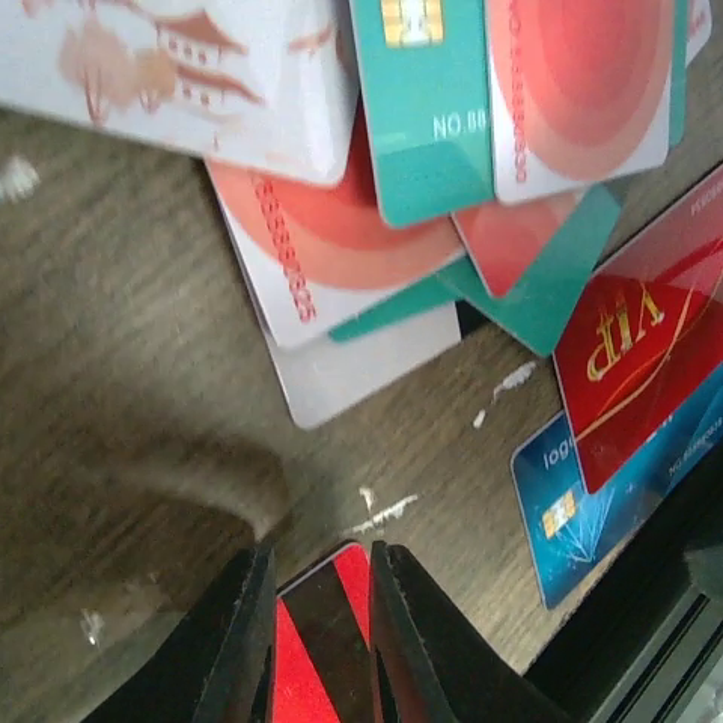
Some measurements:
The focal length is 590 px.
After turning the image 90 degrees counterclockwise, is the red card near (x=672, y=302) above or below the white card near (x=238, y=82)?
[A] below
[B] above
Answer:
B
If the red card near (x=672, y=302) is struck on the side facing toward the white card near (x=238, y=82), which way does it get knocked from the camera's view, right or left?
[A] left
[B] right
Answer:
B
